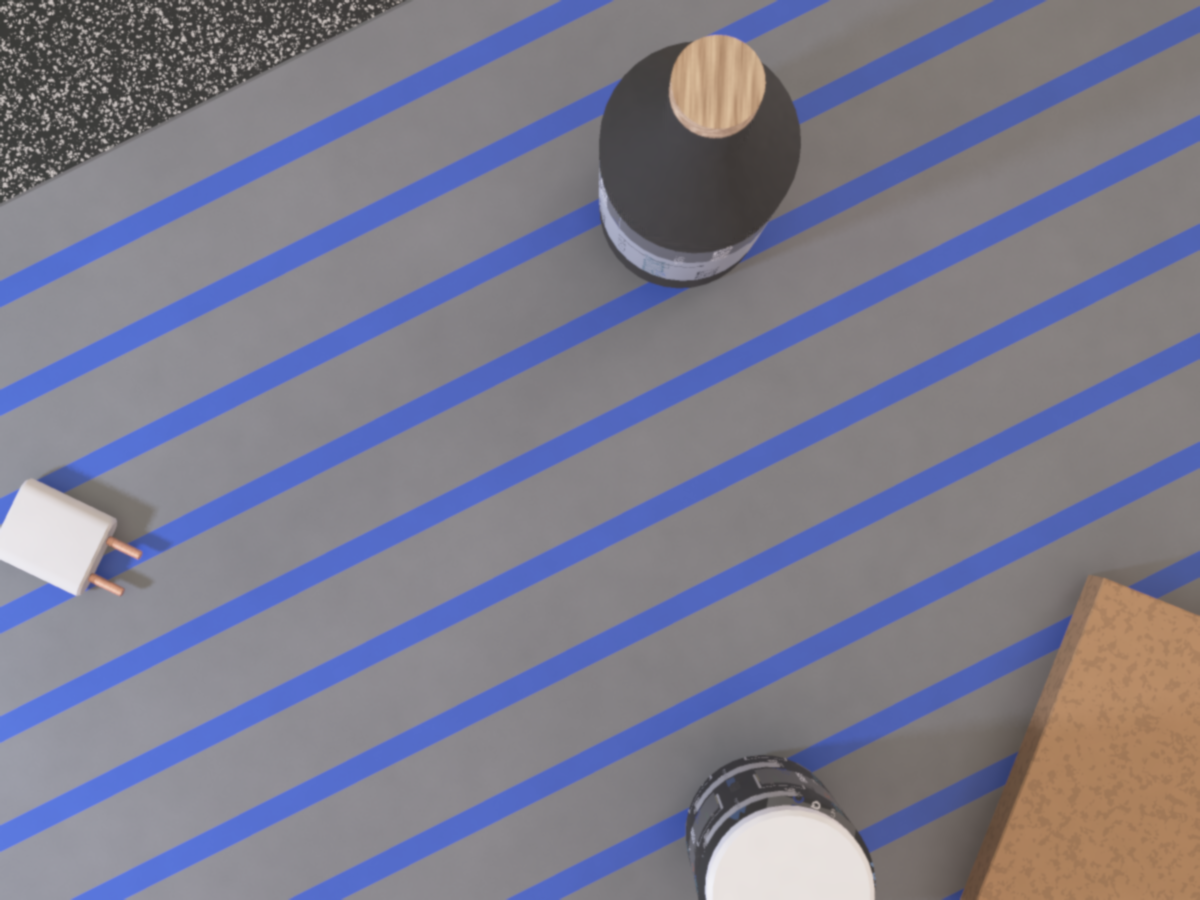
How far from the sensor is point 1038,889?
905 millimetres

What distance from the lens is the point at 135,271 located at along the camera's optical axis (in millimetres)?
939

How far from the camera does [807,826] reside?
0.793 metres

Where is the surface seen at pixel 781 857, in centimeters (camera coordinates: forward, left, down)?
(79.2, -7.2, 16.1)

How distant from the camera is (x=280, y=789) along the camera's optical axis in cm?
93.6

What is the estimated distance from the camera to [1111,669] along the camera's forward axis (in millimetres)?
907

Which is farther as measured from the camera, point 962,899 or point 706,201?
point 962,899

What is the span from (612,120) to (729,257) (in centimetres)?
11.6

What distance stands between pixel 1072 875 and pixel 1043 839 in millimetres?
21

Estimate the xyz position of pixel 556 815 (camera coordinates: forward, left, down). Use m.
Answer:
(0.936, 0.020, 0.171)

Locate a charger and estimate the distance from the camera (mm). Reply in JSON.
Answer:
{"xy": [59, 538], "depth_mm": 923}

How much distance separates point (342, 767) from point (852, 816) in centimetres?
23.9

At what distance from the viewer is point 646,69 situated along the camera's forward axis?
0.739 metres

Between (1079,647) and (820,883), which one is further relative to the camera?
(1079,647)

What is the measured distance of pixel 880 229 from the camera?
3.081 ft

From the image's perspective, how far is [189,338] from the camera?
938 mm

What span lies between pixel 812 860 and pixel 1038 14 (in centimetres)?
41.4

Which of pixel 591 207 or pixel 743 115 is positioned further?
pixel 591 207
